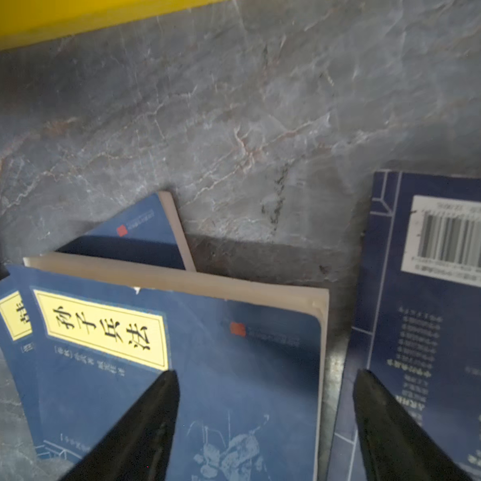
Operator: If someone blew on the top yellow label at (126, 333) from the side facing away from the middle of the photo, which way would it drift in the image, right or left?
Robot: Right
Operator: Where should a robot be, right or left of the top yellow label at (126, 333), to push it away from the side edge of the picture it's nearest?
Robot: Left
